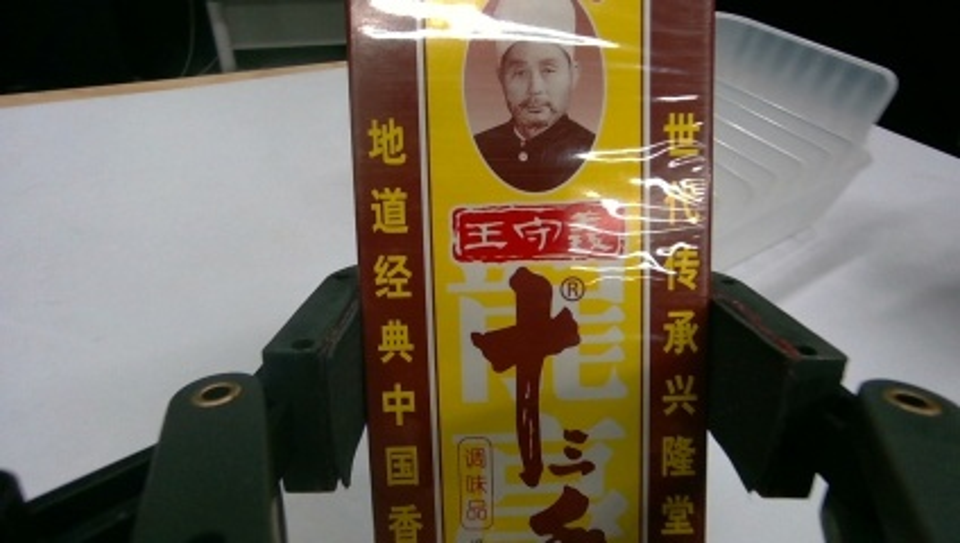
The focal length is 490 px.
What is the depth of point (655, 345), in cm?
7.6
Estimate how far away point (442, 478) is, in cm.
7.8
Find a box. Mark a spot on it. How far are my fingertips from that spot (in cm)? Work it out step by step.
Where the fingertips would meet: pixel (522, 304), depth ≈ 11.4 cm
Box: pixel (530, 107), depth ≈ 7.2 cm
Ahead = object depth - fingertip depth = 7.2 - 11.4 = -4.2 cm
Right of the fingertips ≈ -0.2 cm
Down from the fingertips ≈ -3.2 cm
Distance = √(ahead² + right² + down²) = √((-4.2)² + (-0.2)² + (-3.2)²) = 5.3 cm
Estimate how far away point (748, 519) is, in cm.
17.9
